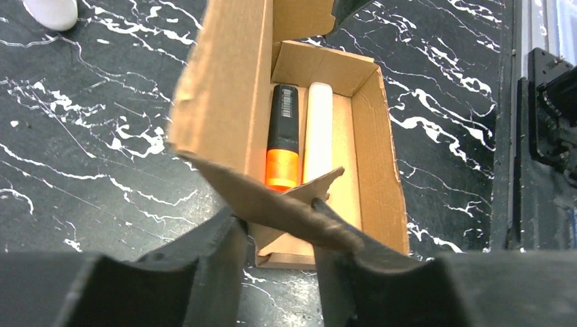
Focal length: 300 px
Prompt: Which lies nearer to the arm's fingertips, the box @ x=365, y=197 or the orange-capped black marker?
Response: orange-capped black marker

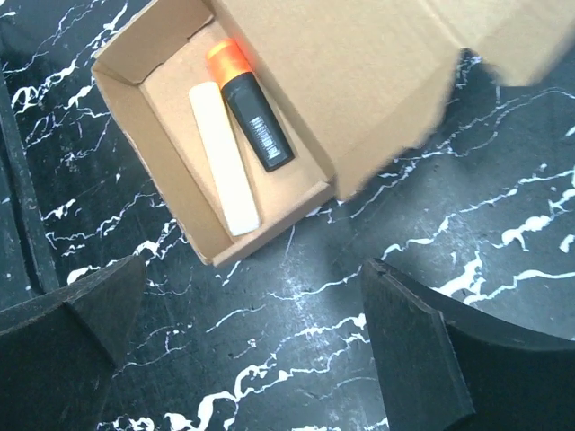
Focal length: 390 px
Prompt: Which lies nearer to the arm's fingertips, the orange-capped black marker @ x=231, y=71 or the box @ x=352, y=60?
Response: box

